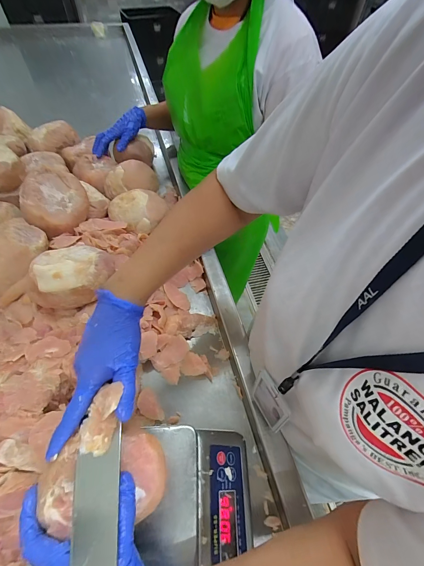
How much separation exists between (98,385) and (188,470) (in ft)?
0.557

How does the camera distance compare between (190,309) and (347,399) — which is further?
(190,309)

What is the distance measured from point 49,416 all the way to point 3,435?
0.202ft

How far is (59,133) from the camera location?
35.52 inches

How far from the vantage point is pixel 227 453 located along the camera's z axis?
1.330 ft

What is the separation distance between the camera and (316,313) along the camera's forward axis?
9.82 inches

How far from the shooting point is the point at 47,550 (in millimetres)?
240

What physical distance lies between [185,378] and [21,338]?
1.001 ft

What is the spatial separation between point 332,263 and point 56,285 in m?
0.437

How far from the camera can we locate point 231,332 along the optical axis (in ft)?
1.765

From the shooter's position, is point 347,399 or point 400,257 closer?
point 400,257

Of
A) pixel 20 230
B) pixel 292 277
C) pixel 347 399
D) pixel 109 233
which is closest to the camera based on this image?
pixel 347 399

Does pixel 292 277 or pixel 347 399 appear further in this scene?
pixel 292 277

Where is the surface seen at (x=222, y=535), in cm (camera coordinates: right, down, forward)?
(1.4, 32.1, 34.8)

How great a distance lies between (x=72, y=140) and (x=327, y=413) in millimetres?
1065

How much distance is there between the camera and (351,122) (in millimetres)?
207

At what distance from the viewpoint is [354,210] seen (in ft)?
0.690

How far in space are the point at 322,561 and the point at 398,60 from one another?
407 millimetres

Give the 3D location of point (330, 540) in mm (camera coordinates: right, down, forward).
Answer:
(116, 251, 267)

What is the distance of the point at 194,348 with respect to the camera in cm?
54.8

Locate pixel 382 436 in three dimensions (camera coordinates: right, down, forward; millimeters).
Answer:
(126, 114, 203)

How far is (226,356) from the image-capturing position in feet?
1.754

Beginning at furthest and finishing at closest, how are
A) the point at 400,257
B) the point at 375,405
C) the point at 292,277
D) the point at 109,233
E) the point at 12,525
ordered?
the point at 109,233 → the point at 12,525 → the point at 292,277 → the point at 375,405 → the point at 400,257
